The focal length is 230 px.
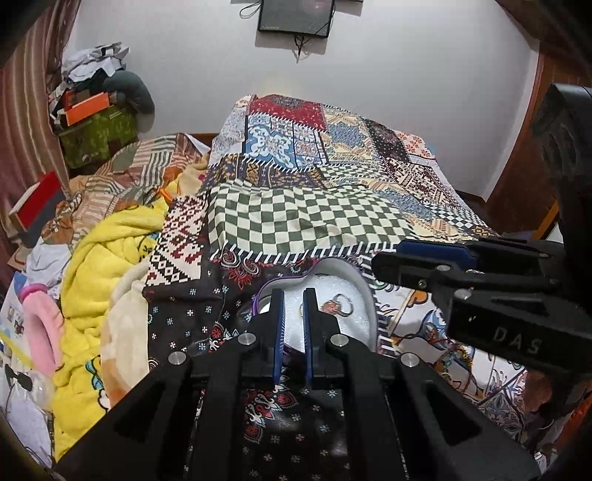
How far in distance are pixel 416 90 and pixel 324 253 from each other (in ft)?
5.160

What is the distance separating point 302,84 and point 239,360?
4.830 feet

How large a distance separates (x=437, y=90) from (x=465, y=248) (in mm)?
1702

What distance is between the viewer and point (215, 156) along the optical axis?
49.9 cm

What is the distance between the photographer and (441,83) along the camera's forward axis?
3.518ft

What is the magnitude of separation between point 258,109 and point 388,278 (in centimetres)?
61.2

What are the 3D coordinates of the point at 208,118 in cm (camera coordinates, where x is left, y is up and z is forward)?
(58.6, 78.8, 127.2)

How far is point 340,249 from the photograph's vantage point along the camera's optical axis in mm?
242

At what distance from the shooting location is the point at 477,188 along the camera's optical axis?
67.97 inches

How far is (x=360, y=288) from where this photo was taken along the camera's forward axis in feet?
0.624

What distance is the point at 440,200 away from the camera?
1.727 ft

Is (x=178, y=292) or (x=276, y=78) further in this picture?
(x=276, y=78)

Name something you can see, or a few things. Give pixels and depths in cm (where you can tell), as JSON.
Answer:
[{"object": "tin", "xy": [365, 296], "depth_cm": 18.5}, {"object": "wall screen", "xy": [293, 16]}, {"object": "yellow blanket", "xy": [107, 252], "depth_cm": 25.3}, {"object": "wooden door", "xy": [525, 155]}]

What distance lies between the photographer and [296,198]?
294 millimetres

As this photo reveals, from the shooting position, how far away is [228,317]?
17.0cm

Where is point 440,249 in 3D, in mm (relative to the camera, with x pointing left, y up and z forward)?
(-92, -7, 125)

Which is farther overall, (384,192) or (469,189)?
(469,189)

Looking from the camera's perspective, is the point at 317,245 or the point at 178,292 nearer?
the point at 178,292
